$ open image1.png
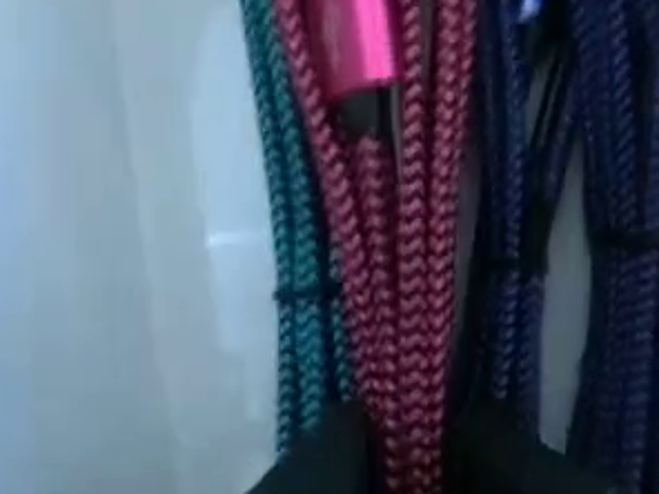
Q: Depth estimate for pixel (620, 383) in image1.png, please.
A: about 10.7 centimetres
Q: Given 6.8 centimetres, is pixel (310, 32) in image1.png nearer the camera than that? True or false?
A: false
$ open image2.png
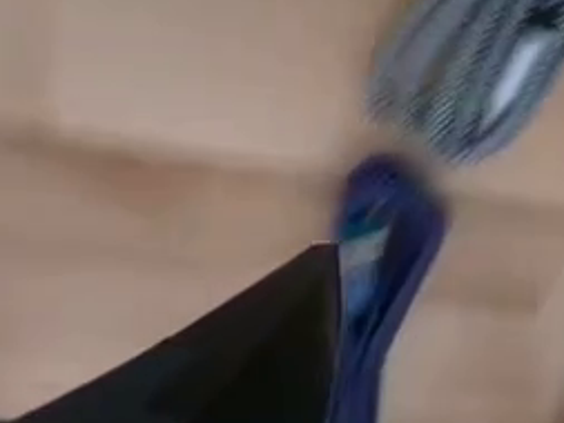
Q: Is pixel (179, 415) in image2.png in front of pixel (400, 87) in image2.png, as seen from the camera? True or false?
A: true
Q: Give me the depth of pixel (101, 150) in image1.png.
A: about 12.6 centimetres
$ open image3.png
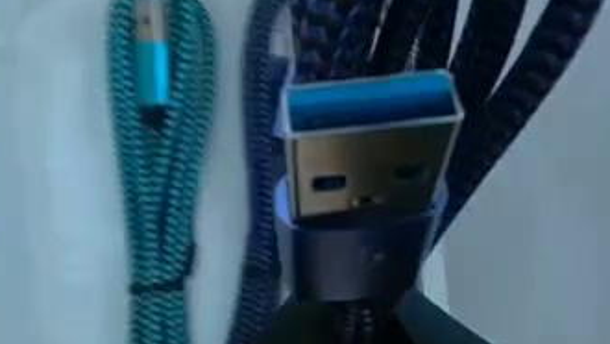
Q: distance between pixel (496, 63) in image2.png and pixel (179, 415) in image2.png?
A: about 10.3 centimetres
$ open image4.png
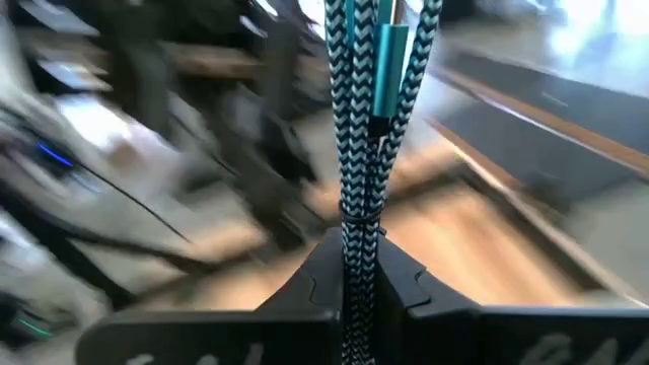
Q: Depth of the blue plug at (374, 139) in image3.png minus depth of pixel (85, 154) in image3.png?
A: about -10.2 centimetres
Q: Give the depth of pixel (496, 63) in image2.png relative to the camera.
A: about 14.2 centimetres
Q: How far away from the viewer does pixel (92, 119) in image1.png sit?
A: about 12.5 centimetres
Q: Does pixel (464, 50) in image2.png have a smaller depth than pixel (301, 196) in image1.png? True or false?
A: false
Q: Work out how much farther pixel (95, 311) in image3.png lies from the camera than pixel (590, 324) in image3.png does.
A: about 2.7 centimetres
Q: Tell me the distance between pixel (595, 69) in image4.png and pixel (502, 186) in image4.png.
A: about 250.6 centimetres
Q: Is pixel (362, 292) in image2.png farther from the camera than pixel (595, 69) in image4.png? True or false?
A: false
